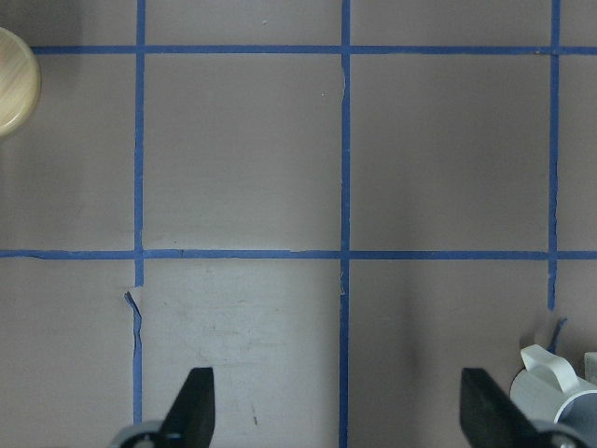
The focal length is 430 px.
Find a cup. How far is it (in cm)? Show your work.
Location: (548, 391)
Edge pixels: (549, 421), (571, 366)
Size in the image = √((571 − 549)² + (421 − 366)²) = 59 px
Physical size ≈ 5.7 cm
Distance = focal length × physical size / size in the image = 430 × 5.7 / 59 = 41.5 cm
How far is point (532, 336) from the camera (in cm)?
50.1
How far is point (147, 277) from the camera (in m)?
0.503
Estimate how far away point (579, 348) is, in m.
0.501
